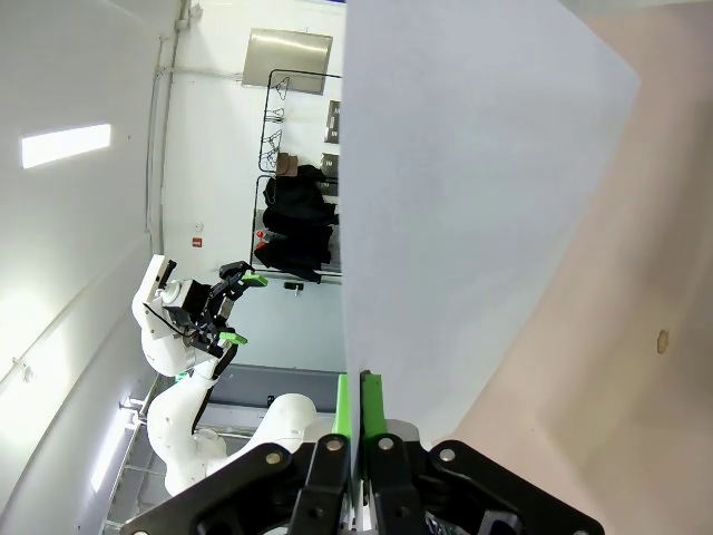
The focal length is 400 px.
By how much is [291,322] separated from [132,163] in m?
2.584

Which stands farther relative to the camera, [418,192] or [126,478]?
[126,478]

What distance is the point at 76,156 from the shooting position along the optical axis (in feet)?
7.427

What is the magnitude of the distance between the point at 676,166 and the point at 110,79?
3.527 metres

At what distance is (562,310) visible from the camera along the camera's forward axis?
1.081 ft

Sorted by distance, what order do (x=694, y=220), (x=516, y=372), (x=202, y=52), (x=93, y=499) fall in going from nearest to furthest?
(x=694, y=220)
(x=516, y=372)
(x=93, y=499)
(x=202, y=52)

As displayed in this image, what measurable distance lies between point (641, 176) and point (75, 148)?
306.7cm

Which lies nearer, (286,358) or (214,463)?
(214,463)

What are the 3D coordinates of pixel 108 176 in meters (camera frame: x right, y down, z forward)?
(-2.092, -0.860, 2.823)

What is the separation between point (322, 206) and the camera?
4041mm

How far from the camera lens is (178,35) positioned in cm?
332.9

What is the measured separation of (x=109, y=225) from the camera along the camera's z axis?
2979mm

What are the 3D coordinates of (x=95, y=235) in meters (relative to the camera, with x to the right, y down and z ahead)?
(-2.123, -0.354, 2.733)

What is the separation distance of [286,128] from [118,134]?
5.551 ft

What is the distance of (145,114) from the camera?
332.0 cm

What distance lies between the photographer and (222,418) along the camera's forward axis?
4.401 metres

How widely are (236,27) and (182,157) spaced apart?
149.6 cm

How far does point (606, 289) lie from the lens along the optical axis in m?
0.273

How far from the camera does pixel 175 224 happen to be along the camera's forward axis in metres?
4.160

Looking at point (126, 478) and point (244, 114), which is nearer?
point (126, 478)

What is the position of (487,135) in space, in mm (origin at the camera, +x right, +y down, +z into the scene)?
(41, -46, 118)

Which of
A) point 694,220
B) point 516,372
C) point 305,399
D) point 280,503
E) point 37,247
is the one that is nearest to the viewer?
point 280,503

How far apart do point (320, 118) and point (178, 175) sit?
163.3 cm
